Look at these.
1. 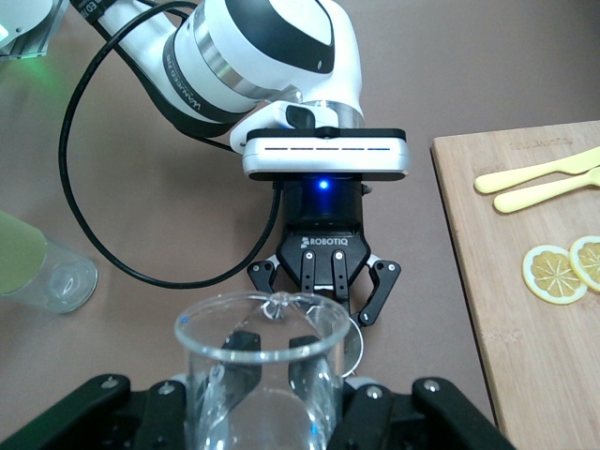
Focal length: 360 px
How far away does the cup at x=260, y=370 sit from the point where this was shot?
105 millimetres
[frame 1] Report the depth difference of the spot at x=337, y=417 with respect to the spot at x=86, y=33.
-546 millimetres
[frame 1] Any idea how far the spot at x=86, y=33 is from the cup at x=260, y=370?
764 millimetres
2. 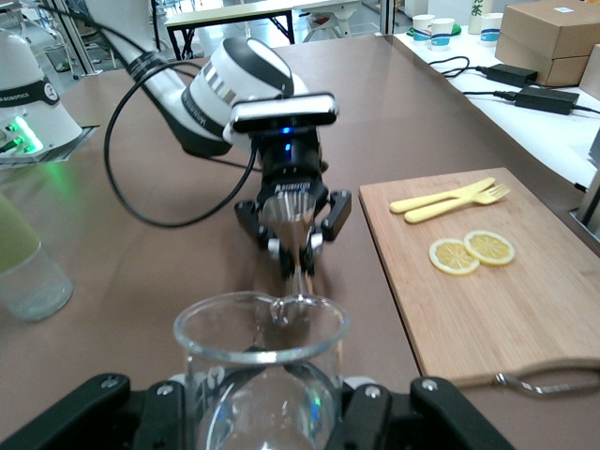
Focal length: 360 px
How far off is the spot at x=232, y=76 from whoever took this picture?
390 millimetres
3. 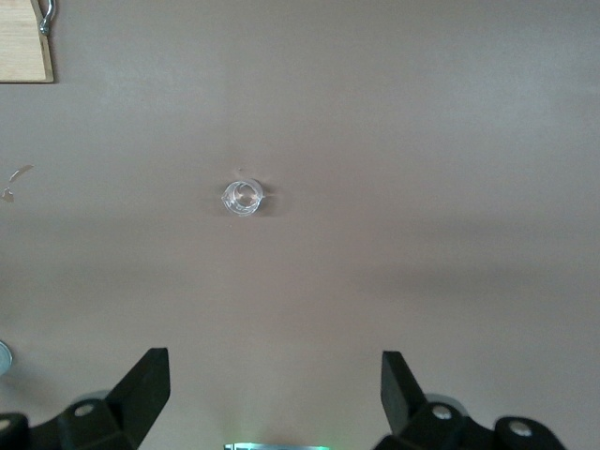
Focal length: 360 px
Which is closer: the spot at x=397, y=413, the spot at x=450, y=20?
the spot at x=397, y=413
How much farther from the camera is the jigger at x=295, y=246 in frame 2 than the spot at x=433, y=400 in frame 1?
245 millimetres
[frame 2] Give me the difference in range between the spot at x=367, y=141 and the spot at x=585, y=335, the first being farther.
386 millimetres
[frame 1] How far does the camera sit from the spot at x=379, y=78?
516 millimetres
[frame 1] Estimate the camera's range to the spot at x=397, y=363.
352 millimetres
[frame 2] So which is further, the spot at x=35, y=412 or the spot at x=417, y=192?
the spot at x=417, y=192
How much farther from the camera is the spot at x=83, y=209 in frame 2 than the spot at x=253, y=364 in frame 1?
540 millimetres
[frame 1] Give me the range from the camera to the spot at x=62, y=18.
674 millimetres
